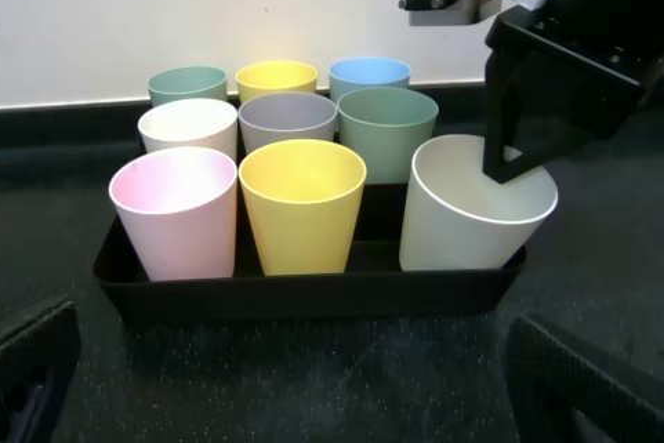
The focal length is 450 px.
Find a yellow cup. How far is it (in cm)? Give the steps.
Position in the image: (303, 174)
Edges: (301, 139), (306, 273)
Apparent span = sqrt((306 - 301)**2 + (273 - 139)**2) = 134 px
Actual span ~ 9.2 cm
Depth = focal length * actual span / apparent span = 450 * 9.2 / 134 = 30.9 cm
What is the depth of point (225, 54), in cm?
50.0
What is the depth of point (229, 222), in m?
0.280
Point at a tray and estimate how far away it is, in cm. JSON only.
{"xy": [377, 290], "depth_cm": 27.8}
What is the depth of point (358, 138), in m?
0.344
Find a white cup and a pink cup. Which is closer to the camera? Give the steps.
White cup: pixel (472, 217), depth ~ 23.9 cm
Pink cup: pixel (174, 186), depth ~ 31.2 cm
Comparison: 23.9 < 31.2
Closer to the camera: white cup
